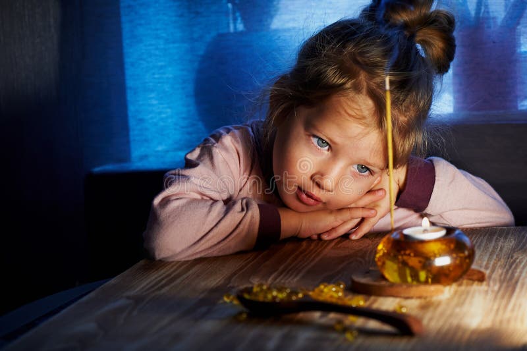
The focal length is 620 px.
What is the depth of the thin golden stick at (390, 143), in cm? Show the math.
Edges: (386, 75), (392, 229)
Actual size ~ 22.0 cm
Size in pixels = sqrt((392 - 386)**2 + (229 - 75)**2) = 154 px
Depth = focal length * actual size / size in pixels = 620 * 22.0 / 154 = 88.6 cm
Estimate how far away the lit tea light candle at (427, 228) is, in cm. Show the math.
Edges: (402, 231), (446, 231)
Actual size ~ 5.8 cm
Size in pixels = 446 - 402 = 44 px
Depth = focal length * actual size / size in pixels = 620 * 5.8 / 44 = 81.7 cm
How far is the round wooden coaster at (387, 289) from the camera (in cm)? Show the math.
Edges: (350, 282), (484, 281)
Actual size ~ 17.2 cm
Size in pixels = sqrt((484 - 350)**2 + (282 - 281)**2) = 134 px
Depth = focal length * actual size / size in pixels = 620 * 17.2 / 134 = 79.6 cm
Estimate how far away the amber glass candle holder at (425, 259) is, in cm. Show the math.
Edges: (375, 254), (474, 256)
Actual size ~ 12.5 cm
Size in pixels = sqrt((474 - 375)**2 + (256 - 254)**2) = 99 px
Depth = focal length * actual size / size in pixels = 620 * 12.5 / 99 = 78.3 cm
